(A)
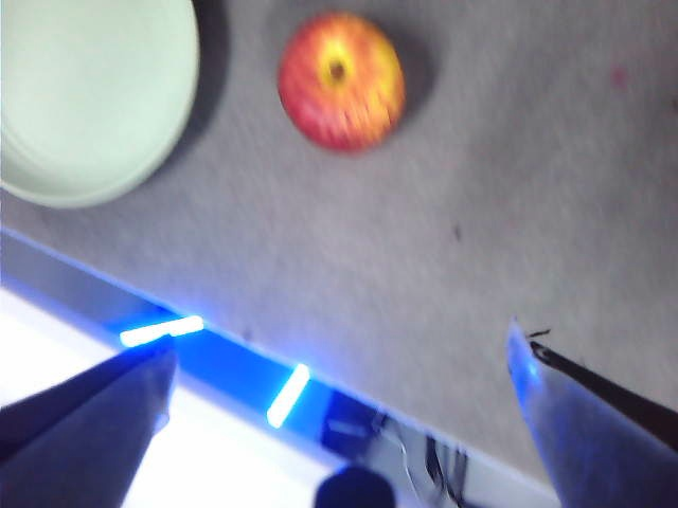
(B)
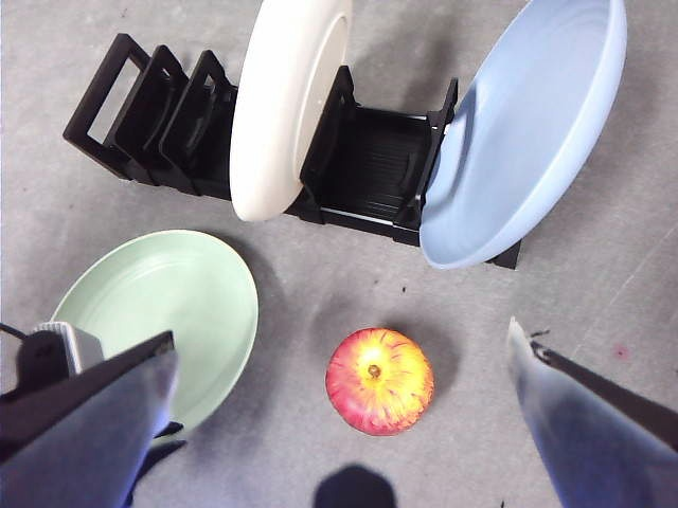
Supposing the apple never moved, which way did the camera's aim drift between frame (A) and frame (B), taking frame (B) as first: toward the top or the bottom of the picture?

The bottom

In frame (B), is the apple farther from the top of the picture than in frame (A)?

Yes

